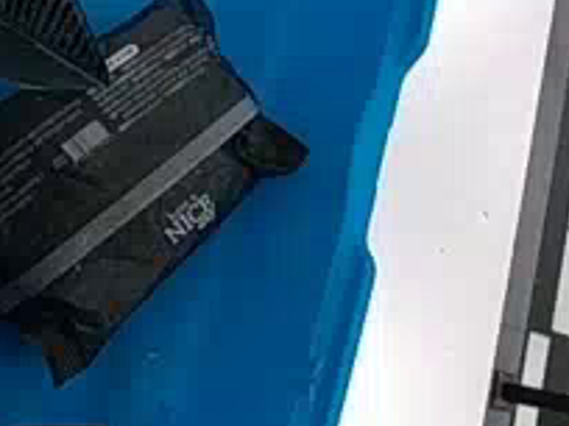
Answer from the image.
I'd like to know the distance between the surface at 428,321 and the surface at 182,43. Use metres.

0.207 m

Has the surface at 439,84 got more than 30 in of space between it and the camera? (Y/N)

N

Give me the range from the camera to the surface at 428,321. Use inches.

13.4 in

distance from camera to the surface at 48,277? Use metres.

0.205 m

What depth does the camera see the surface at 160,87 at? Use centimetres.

21.7 cm

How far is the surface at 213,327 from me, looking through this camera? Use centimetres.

24.4 cm

